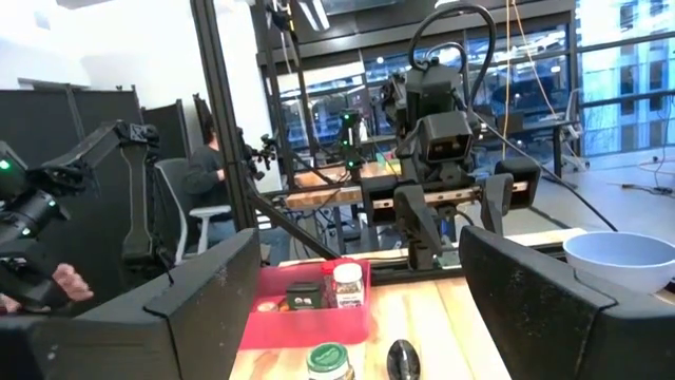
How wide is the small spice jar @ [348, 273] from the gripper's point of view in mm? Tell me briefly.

Probably around 44 millimeters.

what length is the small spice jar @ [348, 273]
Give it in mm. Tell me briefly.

Looks like 68 millimeters.

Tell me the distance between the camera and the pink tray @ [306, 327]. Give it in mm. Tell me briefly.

It's about 540 millimeters away.

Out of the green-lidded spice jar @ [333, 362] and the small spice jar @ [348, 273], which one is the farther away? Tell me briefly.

The small spice jar, by depth.

